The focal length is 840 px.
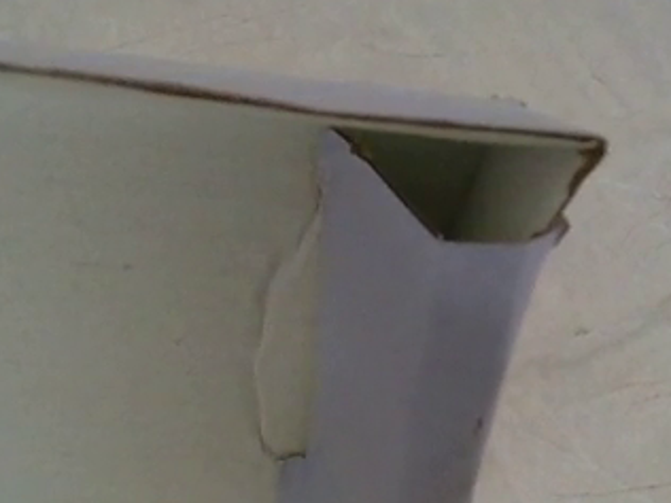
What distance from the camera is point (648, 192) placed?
308 mm

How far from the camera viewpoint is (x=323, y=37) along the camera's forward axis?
0.327m

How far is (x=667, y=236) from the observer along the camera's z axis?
0.304 metres

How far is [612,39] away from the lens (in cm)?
32.3

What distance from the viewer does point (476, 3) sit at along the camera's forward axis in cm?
32.8

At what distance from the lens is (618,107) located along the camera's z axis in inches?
12.45

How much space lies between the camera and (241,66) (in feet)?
1.070

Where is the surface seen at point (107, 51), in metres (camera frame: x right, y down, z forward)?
(-0.087, -0.075, 0.329)

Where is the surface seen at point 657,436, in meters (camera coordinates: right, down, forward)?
(0.114, 0.065, 0.287)

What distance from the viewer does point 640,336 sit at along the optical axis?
296mm

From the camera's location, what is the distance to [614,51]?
32.1cm
